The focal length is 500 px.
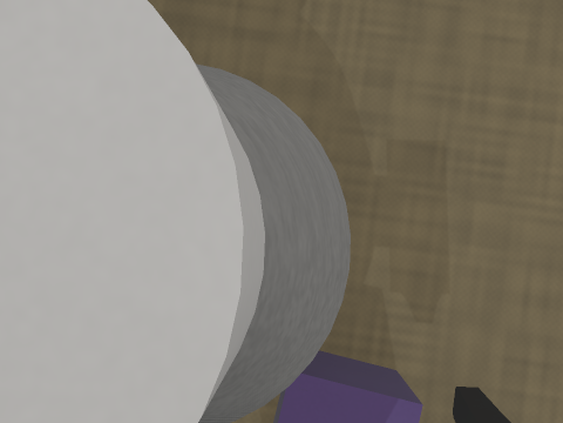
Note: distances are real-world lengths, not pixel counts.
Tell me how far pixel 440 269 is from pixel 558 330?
0.041 m

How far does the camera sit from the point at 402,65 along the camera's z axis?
0.537ft

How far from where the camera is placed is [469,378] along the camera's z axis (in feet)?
0.513

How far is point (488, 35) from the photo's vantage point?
0.535 ft

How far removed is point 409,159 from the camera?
0.161 metres

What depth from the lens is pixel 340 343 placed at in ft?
0.520

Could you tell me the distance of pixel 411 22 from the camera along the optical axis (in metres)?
0.164

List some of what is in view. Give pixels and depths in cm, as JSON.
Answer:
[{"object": "bottle", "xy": [106, 222], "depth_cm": 2.1}]

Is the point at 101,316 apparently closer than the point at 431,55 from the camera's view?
Yes

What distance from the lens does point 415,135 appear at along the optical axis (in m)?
0.162

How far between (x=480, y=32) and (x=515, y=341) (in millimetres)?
100

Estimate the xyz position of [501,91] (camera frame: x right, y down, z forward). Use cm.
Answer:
(7.1, -3.9, 16.2)

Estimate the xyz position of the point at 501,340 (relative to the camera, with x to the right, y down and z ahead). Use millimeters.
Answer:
(69, 40, 157)

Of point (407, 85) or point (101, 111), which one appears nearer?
point (101, 111)

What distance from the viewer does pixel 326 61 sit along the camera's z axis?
16.5cm

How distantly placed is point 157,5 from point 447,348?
14.7cm

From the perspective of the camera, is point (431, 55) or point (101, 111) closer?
point (101, 111)

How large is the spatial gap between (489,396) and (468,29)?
0.118 metres
